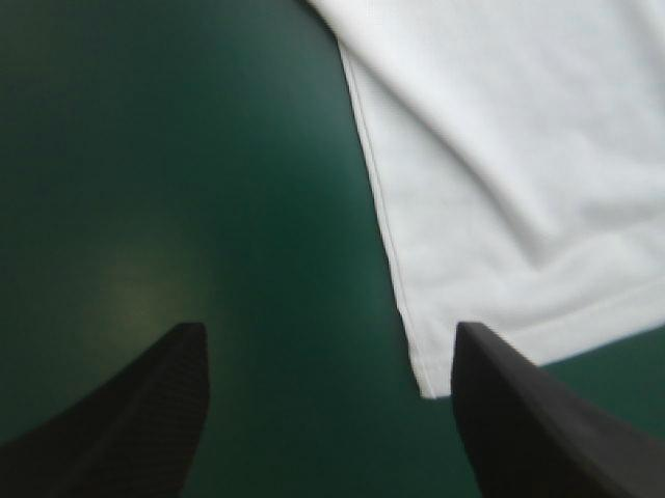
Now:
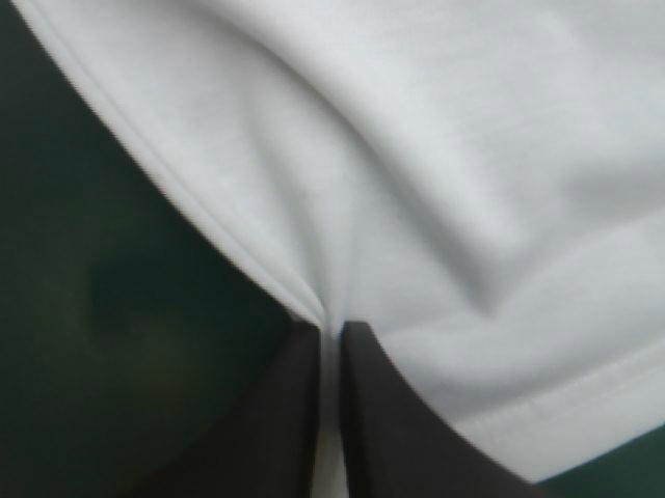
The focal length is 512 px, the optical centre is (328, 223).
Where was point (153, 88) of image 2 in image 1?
[394, 171]
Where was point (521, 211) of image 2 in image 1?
[556, 238]
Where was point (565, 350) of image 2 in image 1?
[575, 308]
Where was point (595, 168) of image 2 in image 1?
[592, 222]
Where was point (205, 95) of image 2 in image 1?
[415, 175]
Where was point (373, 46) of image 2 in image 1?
[492, 159]
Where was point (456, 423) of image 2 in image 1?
[519, 340]
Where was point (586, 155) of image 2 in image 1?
[587, 215]
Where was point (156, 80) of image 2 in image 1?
[396, 168]
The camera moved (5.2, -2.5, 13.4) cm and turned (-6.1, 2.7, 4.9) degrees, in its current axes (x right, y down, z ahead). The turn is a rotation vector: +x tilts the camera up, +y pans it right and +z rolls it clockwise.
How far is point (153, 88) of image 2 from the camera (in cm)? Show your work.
Match in image 1: (394, 171)
Lens distortion: small
Without the rotation = (394, 171) rotated by (6.1, -2.7, -4.9) degrees = (363, 111)
Parallax in x = 363 - 153 = 210 px
Pixels from centre = 363 - 328 = 35 px
Depth = (focal length * move right - pixels from centre * move ahead) / parallax = (512 * 5.2 - 35 * 13.4) / 210 = (2662.4 - 469) / 210 = 2193.4 / 210 = 10.4 cm
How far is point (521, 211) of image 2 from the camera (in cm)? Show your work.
Match in image 1: (556, 238)
Lens distortion: small
Without the rotation = (556, 238) rotated by (6.1, -2.7, -4.9) degrees = (527, 165)
Parallax in y = 165 - 211 = -46 px
Pixels from centre = 165 - 223 = -58 px
Depth = (focal length * move down - pixels from centre * move ahead) / parallax = (512 * (-2.5) - (-58) * 13.4) / (-46) = (-1280 - (-777.2)) / (-46) = -502.8 / (-46) = 10.9 cm
